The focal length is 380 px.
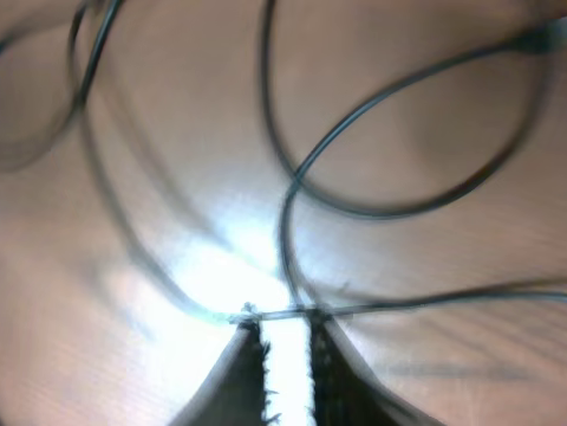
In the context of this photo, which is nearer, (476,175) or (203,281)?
(476,175)

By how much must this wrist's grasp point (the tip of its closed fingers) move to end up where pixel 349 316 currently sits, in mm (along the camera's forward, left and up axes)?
(147, -44, -30)

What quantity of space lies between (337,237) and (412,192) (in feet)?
0.17

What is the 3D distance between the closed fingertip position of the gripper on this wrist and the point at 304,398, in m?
0.18

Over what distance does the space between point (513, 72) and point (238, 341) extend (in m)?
0.23

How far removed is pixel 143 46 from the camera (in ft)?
0.80

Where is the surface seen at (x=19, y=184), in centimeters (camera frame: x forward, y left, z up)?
(27.2, 19.2, 2.1)

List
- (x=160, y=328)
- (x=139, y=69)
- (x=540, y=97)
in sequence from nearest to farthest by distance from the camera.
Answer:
1. (x=540, y=97)
2. (x=139, y=69)
3. (x=160, y=328)

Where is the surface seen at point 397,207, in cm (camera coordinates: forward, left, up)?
(22.8, -6.7, 0.3)

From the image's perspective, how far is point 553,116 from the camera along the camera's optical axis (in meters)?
0.21

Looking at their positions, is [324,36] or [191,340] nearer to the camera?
[324,36]

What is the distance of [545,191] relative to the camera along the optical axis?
0.21 meters

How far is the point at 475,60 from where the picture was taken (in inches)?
8.29

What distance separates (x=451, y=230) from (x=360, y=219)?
0.171 feet

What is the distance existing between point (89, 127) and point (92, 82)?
30 millimetres

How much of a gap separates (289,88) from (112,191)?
138 millimetres

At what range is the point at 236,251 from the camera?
0.819 ft

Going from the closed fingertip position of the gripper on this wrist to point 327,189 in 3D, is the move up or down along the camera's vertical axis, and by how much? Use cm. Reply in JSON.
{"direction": "up", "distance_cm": 4.8}

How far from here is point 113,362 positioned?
278 mm

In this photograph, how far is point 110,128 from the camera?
254mm

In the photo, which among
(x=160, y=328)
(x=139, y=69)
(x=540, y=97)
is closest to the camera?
(x=540, y=97)

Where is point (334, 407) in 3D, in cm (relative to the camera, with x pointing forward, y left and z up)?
(5.8, -0.8, -2.9)

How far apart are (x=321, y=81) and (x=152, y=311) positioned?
190mm

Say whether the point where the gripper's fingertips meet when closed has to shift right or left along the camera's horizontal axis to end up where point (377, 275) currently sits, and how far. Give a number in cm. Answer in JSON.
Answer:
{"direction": "right", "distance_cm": 6.0}

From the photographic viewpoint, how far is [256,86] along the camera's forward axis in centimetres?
23.3

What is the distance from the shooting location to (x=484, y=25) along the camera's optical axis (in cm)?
20.8

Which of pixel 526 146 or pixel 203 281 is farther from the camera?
pixel 203 281
